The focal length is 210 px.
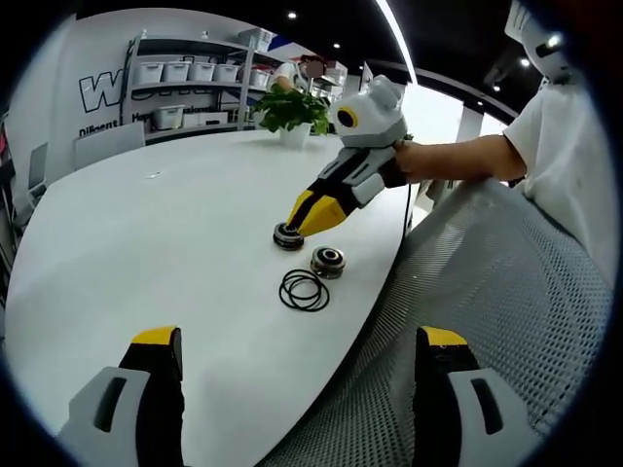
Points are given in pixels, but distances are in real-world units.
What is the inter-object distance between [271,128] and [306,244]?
77.3cm

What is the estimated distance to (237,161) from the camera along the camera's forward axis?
0.594m

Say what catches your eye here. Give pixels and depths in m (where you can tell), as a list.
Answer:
- black rubber rings (303,290)
- white counter (146,224): 0.260 m
- potted plant (291,108): 0.776 m
- metal wheel (329,260): 0.241 m

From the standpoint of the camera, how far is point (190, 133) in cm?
210.6

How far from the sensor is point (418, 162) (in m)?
0.229

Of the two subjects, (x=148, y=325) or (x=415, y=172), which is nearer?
(x=148, y=325)

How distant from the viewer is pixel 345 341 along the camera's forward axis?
177mm

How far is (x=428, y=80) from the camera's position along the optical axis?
3381 mm

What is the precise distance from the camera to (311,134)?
1471 millimetres

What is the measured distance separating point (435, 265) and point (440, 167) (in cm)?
13.9

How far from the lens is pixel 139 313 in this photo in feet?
0.479

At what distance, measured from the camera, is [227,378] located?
0.127 metres

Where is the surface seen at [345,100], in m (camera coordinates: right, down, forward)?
(0.039, -0.143, 0.179)

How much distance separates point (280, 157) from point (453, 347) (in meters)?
0.734

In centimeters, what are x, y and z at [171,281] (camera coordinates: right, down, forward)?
(-15.2, 4.9, 19.1)

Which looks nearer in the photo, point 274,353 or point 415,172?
point 274,353

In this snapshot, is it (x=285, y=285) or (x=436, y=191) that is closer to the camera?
(x=285, y=285)

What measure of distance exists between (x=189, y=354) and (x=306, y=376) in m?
0.101
